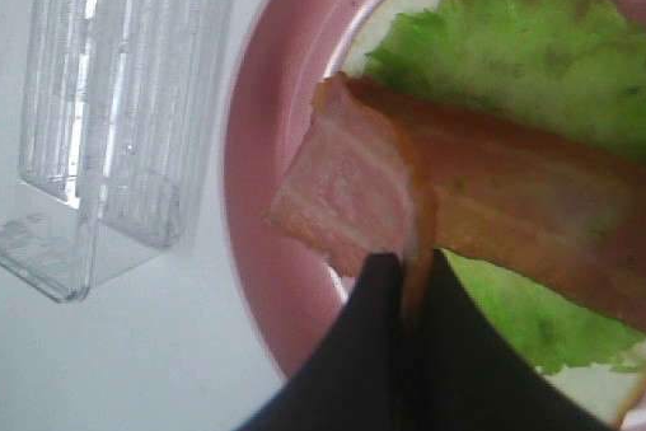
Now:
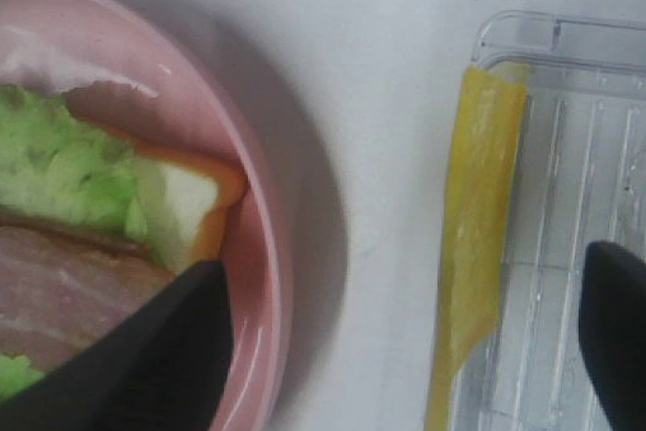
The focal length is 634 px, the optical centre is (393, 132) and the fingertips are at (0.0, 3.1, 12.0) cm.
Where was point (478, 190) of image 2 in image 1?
out of view
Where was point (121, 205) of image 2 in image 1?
out of view
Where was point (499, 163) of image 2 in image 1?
out of view
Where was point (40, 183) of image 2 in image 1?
[553, 90]
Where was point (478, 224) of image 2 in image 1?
out of view
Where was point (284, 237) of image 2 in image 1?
out of view
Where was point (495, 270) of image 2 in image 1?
out of view
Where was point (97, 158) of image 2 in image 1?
[639, 69]
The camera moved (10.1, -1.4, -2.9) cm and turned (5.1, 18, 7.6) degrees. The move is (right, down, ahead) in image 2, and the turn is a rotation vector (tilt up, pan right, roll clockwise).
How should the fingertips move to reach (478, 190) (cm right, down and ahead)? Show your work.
Same point in image 1: out of view, so can't triangulate
Depth by eye ~ 15.1 cm
Right of the camera = (x - centre x) * depth / focal length = (478 - 393) * 15.1 / 634 = 2.0 cm
Down from the camera = (y - centre y) * depth / focal length = (190 - 132) * 15.1 / 634 = 1.4 cm
Offset = (right, down, depth) - fingertips = (2.0, 1.4, 15.1) - (0.0, 3.1, 12.0) = (2.0, -1.7, 3.1) cm
Would the fingertips close on that exact spot? no
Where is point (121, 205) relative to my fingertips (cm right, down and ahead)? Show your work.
Same point in image 1: out of view, so can't triangulate
Depth by eye ~ 19.9 cm
Right of the camera = (x - centre x) * depth / focal length = (121 - 393) * 19.9 / 634 = -8.5 cm
Down from the camera = (y - centre y) * depth / focal length = (205 - 132) * 19.9 / 634 = 2.3 cm
Offset = (right, down, depth) - fingertips = (-8.5, 2.3, 19.9) - (0.0, 3.1, 12.0) = (-8.5, -0.8, 7.9) cm
Would the fingertips close on that exact spot? no
